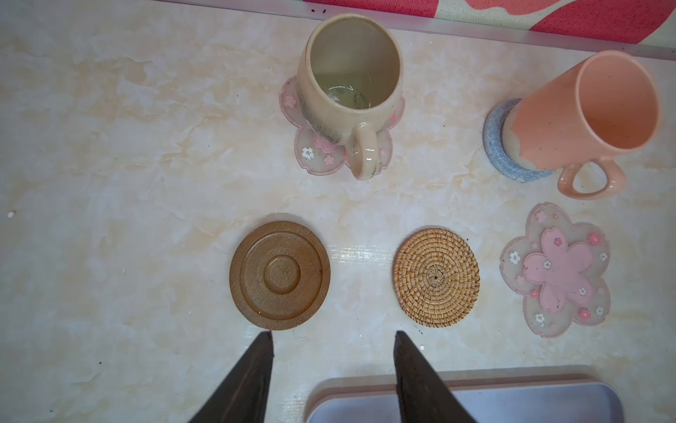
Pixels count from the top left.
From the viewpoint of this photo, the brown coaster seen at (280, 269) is 26.5 cm away.
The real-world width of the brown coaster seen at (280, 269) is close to 10.8 cm.
